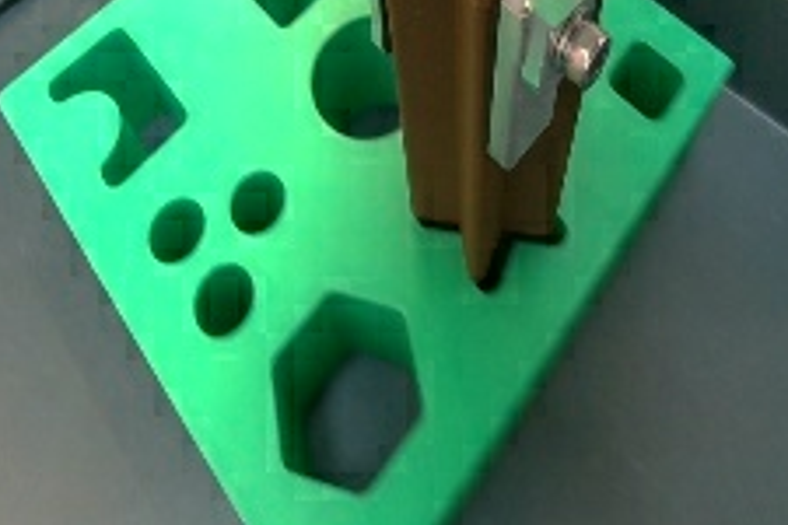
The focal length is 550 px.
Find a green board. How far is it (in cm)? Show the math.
Location: (232, 180)
Opposite edges: (62, 42), (548, 360)
Apparent span = sqrt((548 - 62)^2 + (360 - 42)^2) = 581 px
Real span: about 23.9 cm
Distance from the camera = focal length * real span / apparent span = 550 * 23.9 / 581 = 22.6 cm
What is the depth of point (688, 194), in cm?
26.7
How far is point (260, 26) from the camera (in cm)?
25.1
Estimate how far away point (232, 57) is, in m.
0.24
